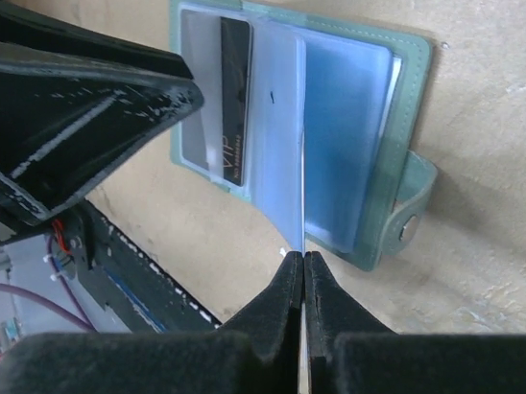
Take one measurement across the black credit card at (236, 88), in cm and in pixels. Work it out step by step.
Physical span ≈ 8.4 cm
Edge pixels: (236, 20), (236, 184)
Span in the image = 184 − 20 = 164 px
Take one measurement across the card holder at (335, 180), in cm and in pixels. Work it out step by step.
Physical span ≈ 9.9 cm
Edge pixels: (274, 224), (317, 16)
Span in the image = √((317 − 274)² + (224 − 16)²) = 212 px
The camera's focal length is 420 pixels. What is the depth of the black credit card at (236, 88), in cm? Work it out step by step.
Distance from the camera = focal length × physical span ÷ span in the image = 420 × 8.4 ÷ 164 = 21.5 cm
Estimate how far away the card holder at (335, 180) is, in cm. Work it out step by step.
Distance from the camera = focal length × physical span ÷ span in the image = 420 × 9.9 ÷ 212 = 19.6 cm
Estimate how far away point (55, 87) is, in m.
0.149
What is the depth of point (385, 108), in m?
0.163
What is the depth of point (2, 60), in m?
0.132
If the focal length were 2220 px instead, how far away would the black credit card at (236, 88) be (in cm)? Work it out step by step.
Distance from the camera = focal length × physical span ÷ span in the image = 2220 × 8.4 ÷ 164 = 113.7 cm
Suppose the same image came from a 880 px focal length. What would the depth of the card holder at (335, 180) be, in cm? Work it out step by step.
Distance from the camera = focal length × physical span ÷ span in the image = 880 × 9.9 ÷ 212 = 41.1 cm
